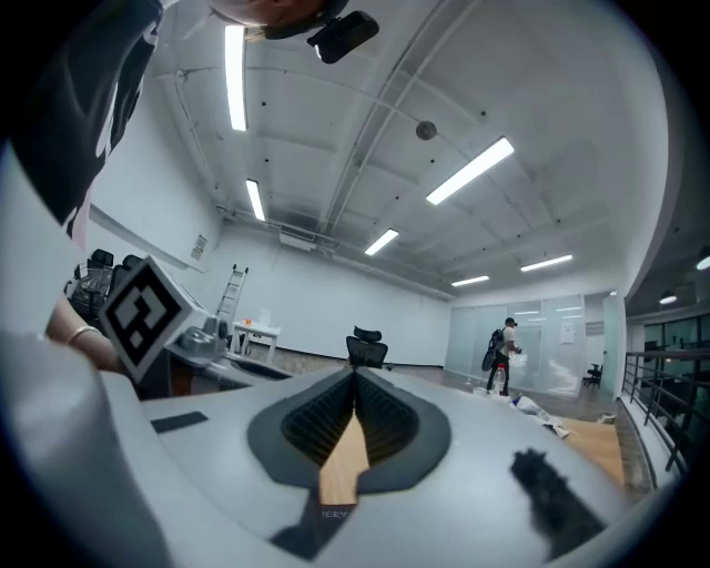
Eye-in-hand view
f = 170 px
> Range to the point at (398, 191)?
292.7 centimetres
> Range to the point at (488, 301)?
483.7 centimetres
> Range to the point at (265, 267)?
418.7 centimetres
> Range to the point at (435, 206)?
310.7 centimetres
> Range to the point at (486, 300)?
492.5 centimetres
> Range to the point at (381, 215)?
375.3 centimetres
